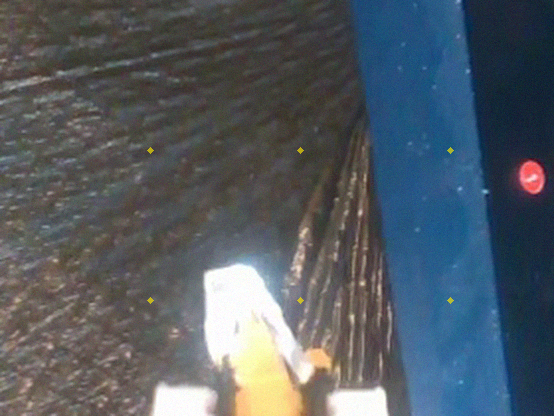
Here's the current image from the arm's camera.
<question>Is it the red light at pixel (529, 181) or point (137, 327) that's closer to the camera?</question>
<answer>Point (137, 327).</answer>
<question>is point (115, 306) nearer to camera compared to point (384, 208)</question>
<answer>Yep.</answer>
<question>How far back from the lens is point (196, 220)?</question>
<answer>Around 11.8 in.</answer>
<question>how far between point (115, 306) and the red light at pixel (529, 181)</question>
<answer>Around 6.3 in.</answer>
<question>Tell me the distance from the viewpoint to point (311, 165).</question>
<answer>Around 12.6 in.</answer>
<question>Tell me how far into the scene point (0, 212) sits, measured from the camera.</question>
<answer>Around 10.7 in.</answer>
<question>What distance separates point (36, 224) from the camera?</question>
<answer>Around 10.9 in.</answer>
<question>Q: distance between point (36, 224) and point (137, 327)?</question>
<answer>Around 1.4 in.</answer>
